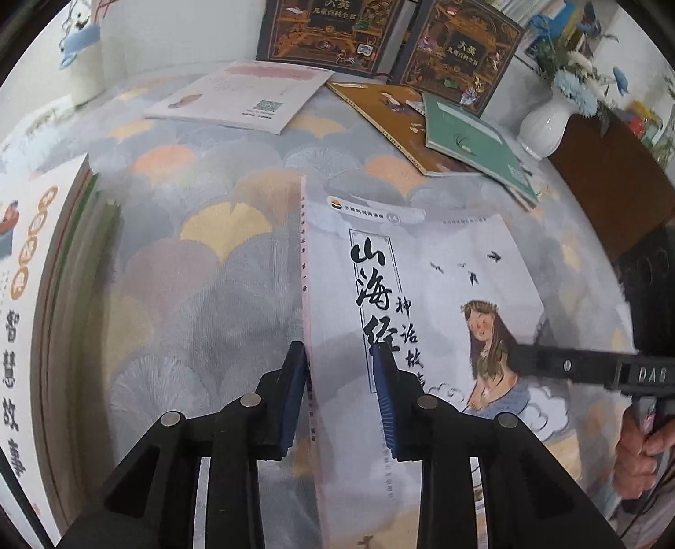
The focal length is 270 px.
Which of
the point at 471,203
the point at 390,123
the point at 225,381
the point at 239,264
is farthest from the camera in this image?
the point at 390,123

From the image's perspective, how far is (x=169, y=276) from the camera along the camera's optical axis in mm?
128

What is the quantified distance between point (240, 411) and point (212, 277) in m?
0.085

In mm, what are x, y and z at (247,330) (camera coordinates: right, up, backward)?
(-44, -27, -126)

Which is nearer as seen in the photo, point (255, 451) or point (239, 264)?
point (255, 451)

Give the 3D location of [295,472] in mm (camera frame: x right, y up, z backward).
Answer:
(-19, -90, -98)

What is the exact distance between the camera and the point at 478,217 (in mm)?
202

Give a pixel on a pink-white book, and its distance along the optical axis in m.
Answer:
[245, 91], 0.239 m

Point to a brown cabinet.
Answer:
[614,184]

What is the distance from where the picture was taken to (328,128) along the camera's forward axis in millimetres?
232

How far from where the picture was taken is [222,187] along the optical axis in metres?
0.166

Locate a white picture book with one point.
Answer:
(430, 268)

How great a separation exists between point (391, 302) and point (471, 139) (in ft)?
0.863

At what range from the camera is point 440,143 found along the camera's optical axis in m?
0.242

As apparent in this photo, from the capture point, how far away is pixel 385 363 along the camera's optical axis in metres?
0.100

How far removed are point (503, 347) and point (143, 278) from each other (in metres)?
0.221

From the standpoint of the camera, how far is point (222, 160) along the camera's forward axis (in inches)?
7.04

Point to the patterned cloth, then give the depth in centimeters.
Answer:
(188, 250), 13.8 centimeters

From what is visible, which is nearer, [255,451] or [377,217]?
[255,451]

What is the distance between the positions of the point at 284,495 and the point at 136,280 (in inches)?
5.32

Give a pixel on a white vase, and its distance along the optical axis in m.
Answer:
(544, 127), 0.356 m

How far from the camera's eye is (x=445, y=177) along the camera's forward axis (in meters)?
0.229
